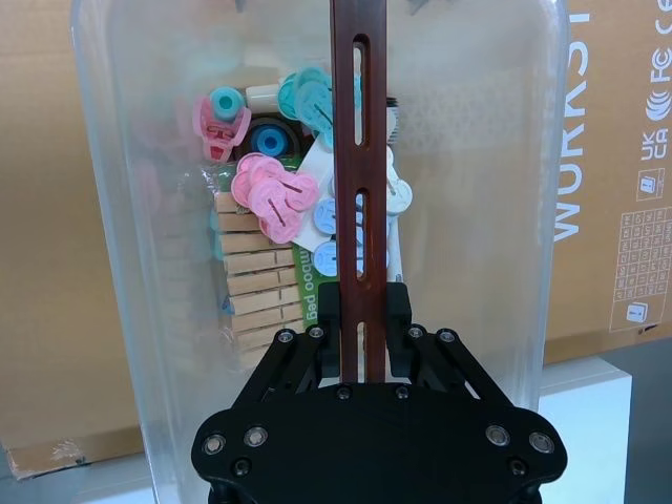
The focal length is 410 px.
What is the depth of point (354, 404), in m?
0.118
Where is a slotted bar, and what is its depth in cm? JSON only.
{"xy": [358, 20], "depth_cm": 15.0}
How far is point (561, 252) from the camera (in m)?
0.382
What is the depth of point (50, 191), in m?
0.293
